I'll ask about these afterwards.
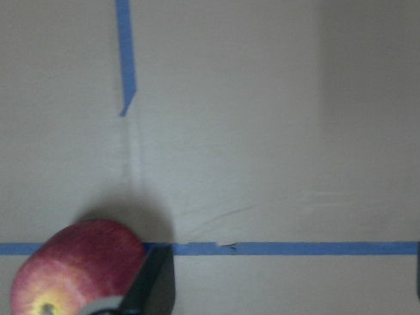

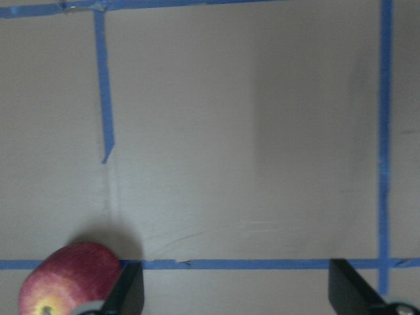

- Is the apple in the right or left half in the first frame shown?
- left
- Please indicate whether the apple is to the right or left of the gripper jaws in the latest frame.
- left
